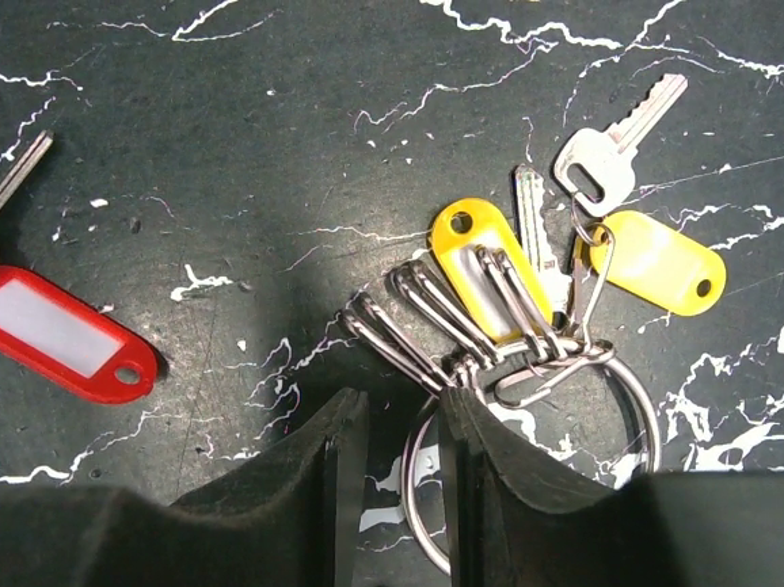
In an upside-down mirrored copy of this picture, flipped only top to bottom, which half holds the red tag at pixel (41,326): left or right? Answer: Left
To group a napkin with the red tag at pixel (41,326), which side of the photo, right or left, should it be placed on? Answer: Left
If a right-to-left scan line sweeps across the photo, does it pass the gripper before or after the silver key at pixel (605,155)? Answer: After
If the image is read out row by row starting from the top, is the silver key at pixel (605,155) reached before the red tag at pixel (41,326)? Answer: Yes
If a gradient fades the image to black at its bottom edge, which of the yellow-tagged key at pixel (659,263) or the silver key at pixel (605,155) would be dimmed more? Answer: The yellow-tagged key
